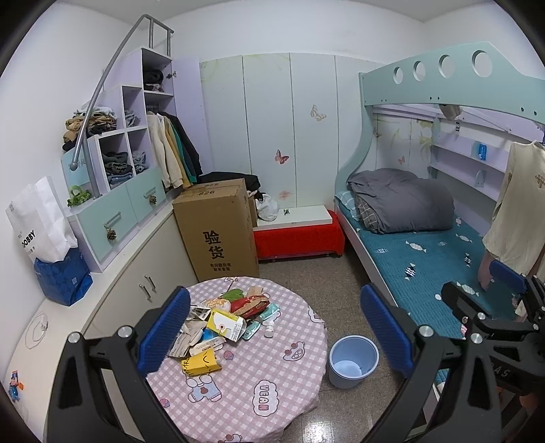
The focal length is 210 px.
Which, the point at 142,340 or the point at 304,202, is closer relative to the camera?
the point at 142,340

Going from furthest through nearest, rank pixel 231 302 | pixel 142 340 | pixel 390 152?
pixel 390 152, pixel 231 302, pixel 142 340

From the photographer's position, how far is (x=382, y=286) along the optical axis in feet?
3.445

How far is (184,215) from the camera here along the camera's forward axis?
1239 mm

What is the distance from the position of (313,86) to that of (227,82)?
0.735 m

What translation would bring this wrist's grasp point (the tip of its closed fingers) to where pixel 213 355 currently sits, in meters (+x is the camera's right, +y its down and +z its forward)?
(-0.148, 0.274, 0.295)

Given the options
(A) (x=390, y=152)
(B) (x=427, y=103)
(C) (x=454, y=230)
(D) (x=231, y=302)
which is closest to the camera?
(D) (x=231, y=302)

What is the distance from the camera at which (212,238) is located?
4.362 ft

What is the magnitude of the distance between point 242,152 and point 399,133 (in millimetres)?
1538

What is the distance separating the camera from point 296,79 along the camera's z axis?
1447 mm

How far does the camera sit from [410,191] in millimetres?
1348

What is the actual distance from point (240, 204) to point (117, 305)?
88.5 centimetres

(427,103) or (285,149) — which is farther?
(285,149)

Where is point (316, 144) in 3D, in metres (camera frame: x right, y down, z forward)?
(0.373, -0.743, 1.734)

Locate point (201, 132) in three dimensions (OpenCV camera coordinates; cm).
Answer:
(-62.1, -82.3, 159.0)

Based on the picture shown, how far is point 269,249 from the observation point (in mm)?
1799

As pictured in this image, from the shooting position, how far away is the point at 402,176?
1638mm

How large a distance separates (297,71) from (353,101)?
0.561 meters

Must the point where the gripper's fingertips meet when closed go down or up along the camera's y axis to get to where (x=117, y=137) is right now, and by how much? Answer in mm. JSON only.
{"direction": "up", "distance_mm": 556}

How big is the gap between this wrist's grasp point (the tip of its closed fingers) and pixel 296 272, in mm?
1699

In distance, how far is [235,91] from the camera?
1.489m

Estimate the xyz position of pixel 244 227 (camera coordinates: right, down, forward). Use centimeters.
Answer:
(-19.1, -0.2, 131.9)

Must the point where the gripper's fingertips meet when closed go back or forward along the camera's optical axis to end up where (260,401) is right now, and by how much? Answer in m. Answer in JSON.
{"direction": "forward", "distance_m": 0.223}

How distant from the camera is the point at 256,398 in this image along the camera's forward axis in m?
0.361

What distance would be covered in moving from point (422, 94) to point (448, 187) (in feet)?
4.684

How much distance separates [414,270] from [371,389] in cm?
73.2

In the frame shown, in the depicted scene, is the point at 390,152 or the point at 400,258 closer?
the point at 400,258
